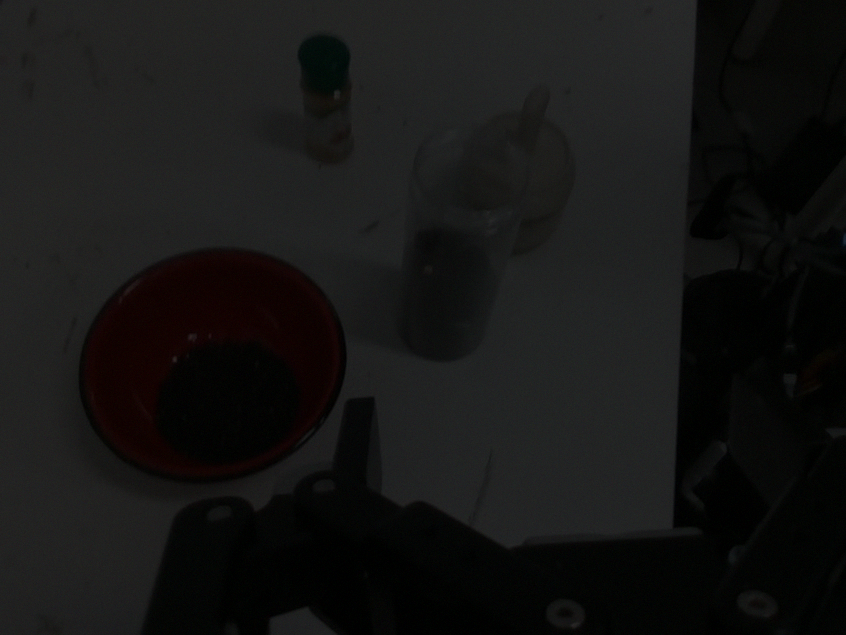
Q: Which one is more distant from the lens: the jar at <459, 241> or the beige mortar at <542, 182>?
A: The beige mortar is more distant.
